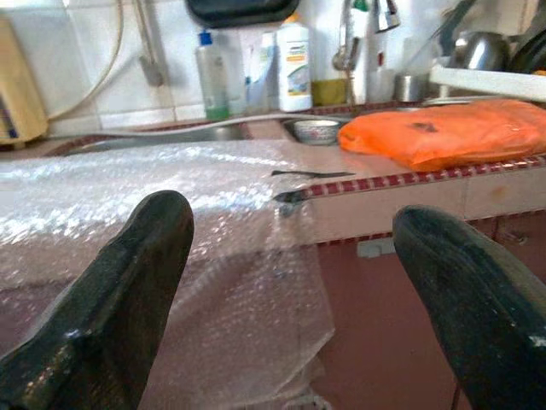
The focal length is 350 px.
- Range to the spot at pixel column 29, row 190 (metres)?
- 0.430m.
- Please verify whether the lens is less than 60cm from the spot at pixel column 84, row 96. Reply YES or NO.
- NO.
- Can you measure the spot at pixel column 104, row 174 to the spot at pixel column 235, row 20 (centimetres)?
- 53.4cm.
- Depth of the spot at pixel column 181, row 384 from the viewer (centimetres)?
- 54.5cm.
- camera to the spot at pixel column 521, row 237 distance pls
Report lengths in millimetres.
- 566mm.
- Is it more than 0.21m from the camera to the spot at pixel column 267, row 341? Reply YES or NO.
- YES.
